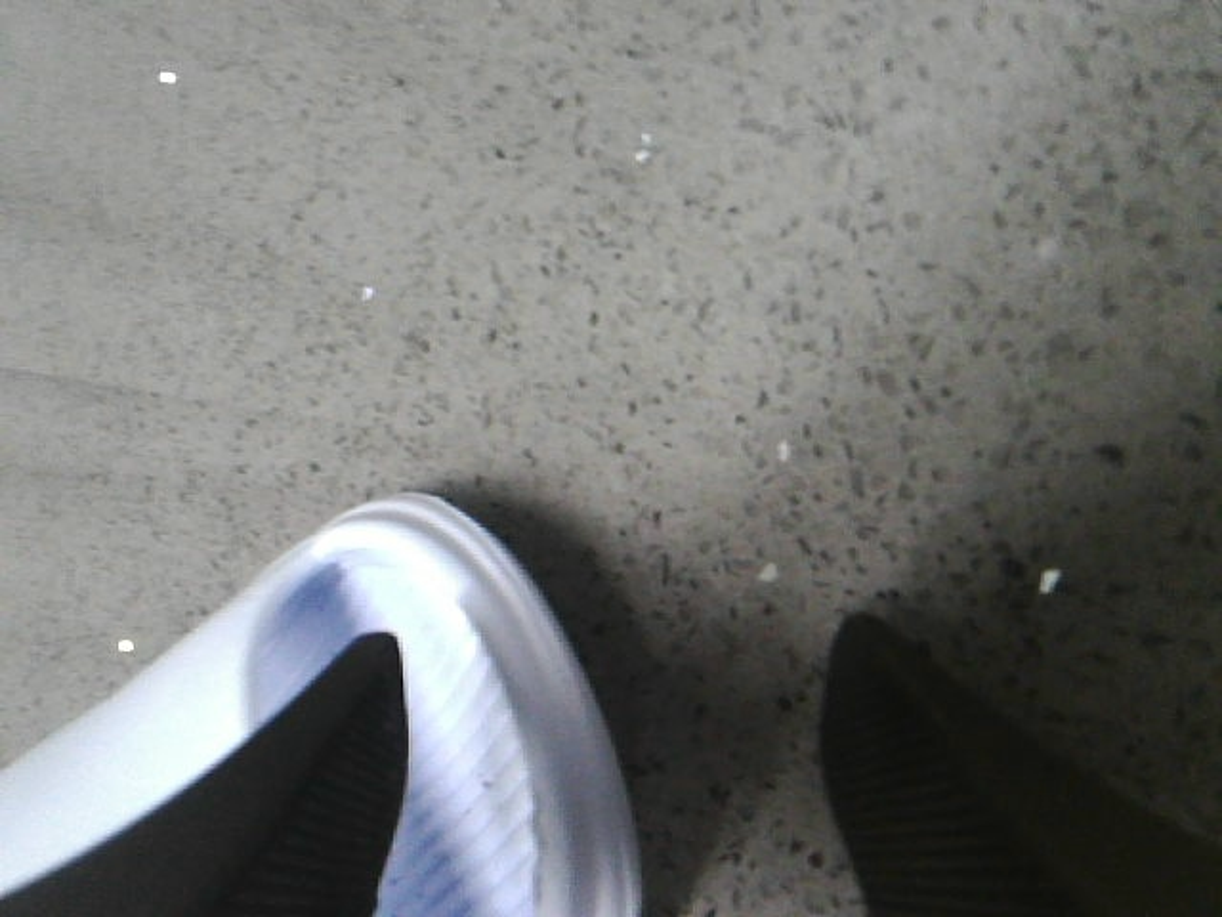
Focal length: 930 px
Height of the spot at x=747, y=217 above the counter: 0 centimetres.
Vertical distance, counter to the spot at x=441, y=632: 2 centimetres.
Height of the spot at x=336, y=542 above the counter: 3 centimetres.
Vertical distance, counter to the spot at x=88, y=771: 5 centimetres.
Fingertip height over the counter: 3 centimetres.
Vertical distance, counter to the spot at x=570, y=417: 0 centimetres.
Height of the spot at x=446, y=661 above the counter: 2 centimetres.
